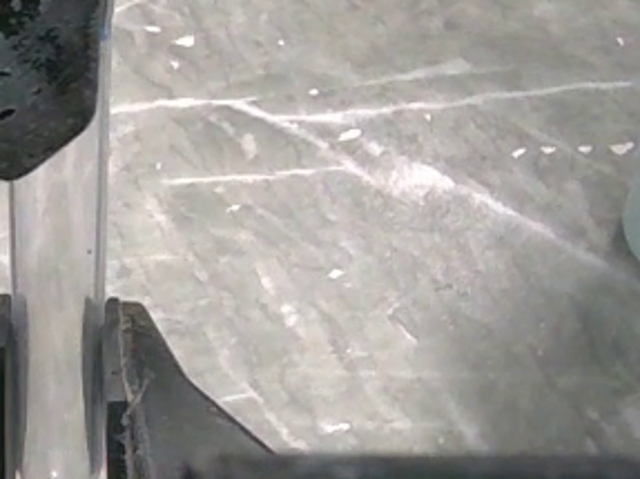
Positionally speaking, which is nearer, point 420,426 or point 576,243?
point 420,426

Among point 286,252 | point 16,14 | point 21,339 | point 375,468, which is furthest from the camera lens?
point 286,252

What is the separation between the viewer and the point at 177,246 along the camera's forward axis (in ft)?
1.006

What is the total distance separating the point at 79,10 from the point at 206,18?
26.4 cm

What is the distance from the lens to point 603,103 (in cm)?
33.2

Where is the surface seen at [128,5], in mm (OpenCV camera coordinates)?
(-70, -85, 344)

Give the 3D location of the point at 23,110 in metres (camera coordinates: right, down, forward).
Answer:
(-0.028, -0.012, 0.089)

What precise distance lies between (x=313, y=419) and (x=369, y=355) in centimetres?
2.5

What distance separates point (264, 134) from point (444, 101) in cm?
5.9

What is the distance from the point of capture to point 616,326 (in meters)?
0.301

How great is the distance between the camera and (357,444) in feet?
0.931

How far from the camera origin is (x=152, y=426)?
0.300 feet

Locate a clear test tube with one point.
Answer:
(61, 232)

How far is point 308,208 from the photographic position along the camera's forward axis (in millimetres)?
314

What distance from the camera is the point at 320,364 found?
29.3cm

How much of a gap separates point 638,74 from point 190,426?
0.277m

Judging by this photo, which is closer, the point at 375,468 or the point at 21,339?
the point at 375,468

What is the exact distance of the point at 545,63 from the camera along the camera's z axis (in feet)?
1.107
